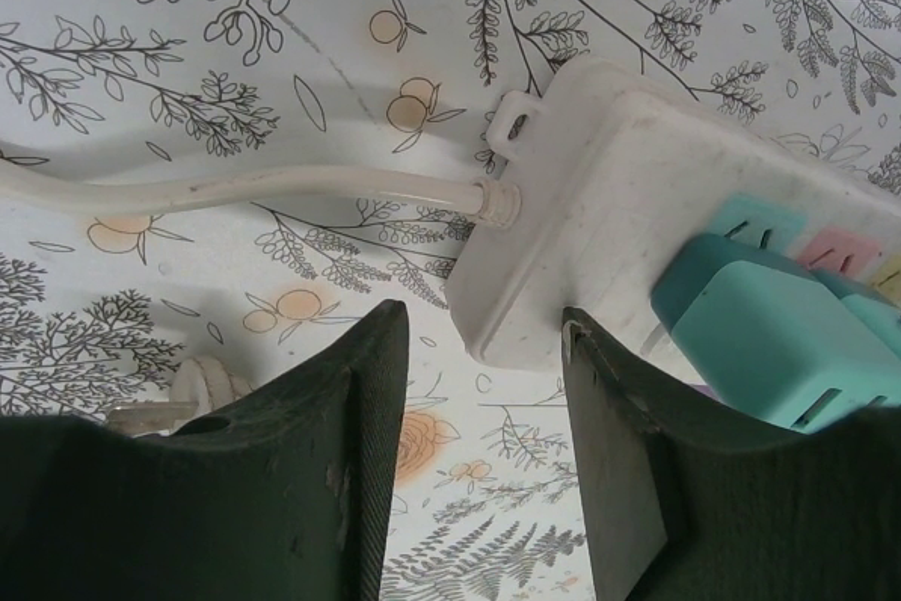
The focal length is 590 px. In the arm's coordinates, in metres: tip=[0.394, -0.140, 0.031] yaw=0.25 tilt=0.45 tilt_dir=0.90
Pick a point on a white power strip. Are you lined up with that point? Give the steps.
White power strip: at (622, 168)
Spot straight below the gripper: (482, 315)
Offset right in the picture ≈ 0.029 m
Offset up in the picture ≈ 0.041 m
Picture right, in the arm's axes = (cos(yaw), sin(yaw)) = (cos(0.25), sin(0.25)) = (0.969, 0.247)
Picture up, in the arm's axes = (-sin(yaw), cos(yaw)) = (-0.247, 0.969)
Move = offset right × picture right + offset up × picture up = 0.029 × (0.969, 0.247) + 0.041 × (-0.247, 0.969) = (0.018, 0.047) m
New position = tip + move = (0.394, -0.140) + (0.018, 0.047) = (0.412, -0.093) m
Length of the move = √(0.018² + 0.047²) = 0.050 m
Lined up (within 0.02 m)? 0.050 ≥ 0.02, so no
